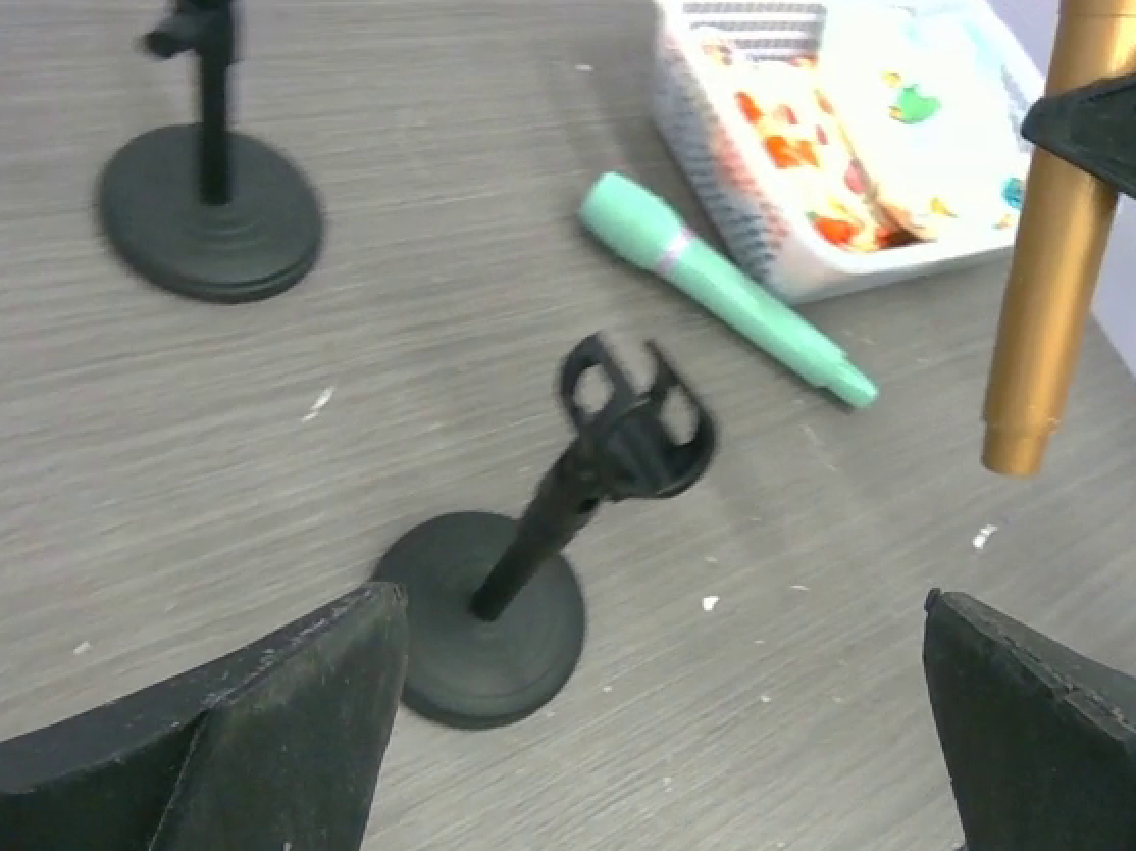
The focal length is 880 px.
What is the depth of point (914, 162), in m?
0.68
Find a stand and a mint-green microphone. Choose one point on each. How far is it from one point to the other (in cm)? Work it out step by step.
Stand: pixel (463, 543), depth ≈ 44.9 cm
Mint-green microphone: pixel (631, 219), depth ≈ 56.0 cm
Offset across the image ≈ 21.4 cm
Depth offset = 56.0 - 44.9 = 11.1 cm
Total distance = √(offset across the image² + depth offset²) = √(21.4² + 11.1²) = 24.1 cm
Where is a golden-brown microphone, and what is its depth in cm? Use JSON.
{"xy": [1028, 390], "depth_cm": 33.4}
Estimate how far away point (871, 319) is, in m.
0.67
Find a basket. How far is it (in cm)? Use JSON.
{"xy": [812, 270], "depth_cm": 55.3}
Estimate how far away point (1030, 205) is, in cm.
31.3
